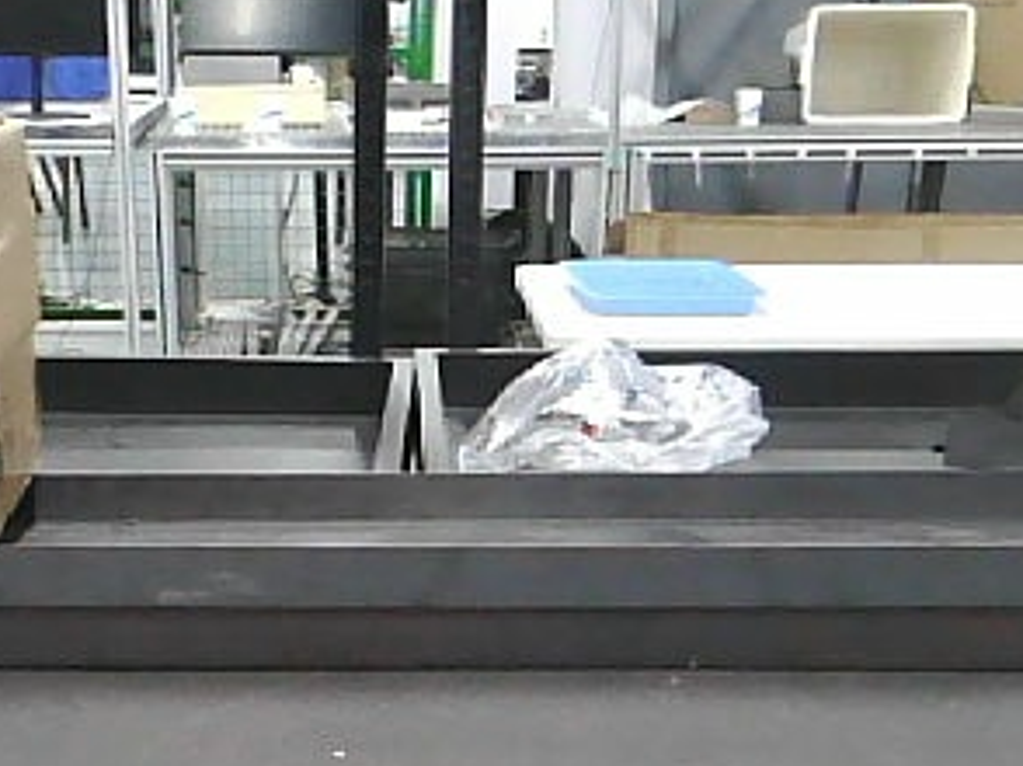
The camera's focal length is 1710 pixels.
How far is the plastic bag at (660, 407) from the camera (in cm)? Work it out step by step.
Real size ≈ 24.5 cm
Edges: (492, 407), (760, 407)
Size in the image = 760 − 492 = 268 px
Distance = focal length × real size ÷ size in the image = 1710 × 24.5 ÷ 268 = 156.3 cm
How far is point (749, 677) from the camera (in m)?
0.945
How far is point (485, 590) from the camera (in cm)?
93.7
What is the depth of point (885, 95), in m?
3.391
